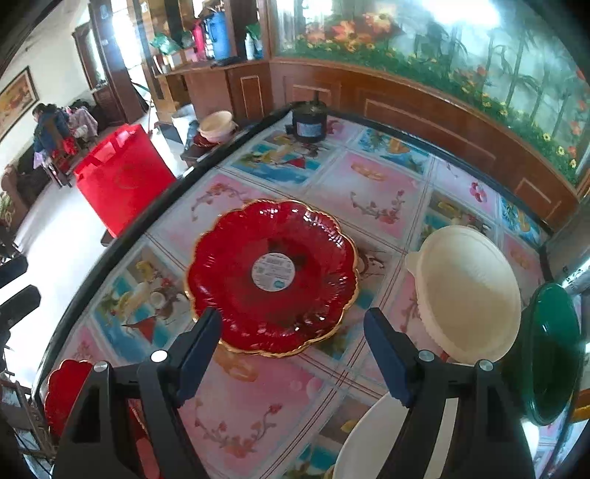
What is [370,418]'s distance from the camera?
0.109 m

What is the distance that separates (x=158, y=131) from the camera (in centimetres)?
198.7

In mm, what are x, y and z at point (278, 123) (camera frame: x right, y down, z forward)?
(-27, -242, 392)

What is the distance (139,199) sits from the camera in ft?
1.614

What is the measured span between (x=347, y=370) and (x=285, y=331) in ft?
0.216

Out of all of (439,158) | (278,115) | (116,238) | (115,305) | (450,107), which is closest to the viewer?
(115,305)

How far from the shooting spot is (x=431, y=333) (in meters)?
0.145

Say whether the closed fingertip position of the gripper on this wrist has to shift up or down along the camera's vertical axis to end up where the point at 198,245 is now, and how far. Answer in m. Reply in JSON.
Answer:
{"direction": "up", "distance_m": 0.041}

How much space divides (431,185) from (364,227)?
0.493 ft

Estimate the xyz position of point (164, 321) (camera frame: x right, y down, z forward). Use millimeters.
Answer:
(-134, 75, 202)

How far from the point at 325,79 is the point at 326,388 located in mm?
1180

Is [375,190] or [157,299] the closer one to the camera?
[157,299]

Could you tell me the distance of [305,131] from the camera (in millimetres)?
332

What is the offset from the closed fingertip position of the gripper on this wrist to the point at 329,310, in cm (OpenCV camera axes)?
(2.9, 1.5, 5.5)

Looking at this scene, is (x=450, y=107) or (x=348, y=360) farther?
(x=450, y=107)

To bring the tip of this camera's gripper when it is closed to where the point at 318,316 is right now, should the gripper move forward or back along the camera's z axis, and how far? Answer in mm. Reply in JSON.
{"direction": "forward", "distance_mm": 56}

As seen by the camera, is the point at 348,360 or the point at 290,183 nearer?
the point at 348,360

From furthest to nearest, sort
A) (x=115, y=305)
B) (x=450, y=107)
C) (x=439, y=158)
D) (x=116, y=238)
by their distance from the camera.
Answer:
(x=450, y=107) → (x=439, y=158) → (x=116, y=238) → (x=115, y=305)

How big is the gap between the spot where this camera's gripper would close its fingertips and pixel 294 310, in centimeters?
7.8

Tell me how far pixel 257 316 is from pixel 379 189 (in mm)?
224

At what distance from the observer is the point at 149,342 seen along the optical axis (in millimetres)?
189

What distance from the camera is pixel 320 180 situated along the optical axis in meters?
0.297

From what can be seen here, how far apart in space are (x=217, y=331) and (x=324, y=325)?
9.8cm

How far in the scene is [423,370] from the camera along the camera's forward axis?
0.063 metres

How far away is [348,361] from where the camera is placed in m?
0.179

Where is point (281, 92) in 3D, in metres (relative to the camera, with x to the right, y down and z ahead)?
(-0.062, -0.875, 1.047)

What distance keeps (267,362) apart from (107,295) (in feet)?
0.727
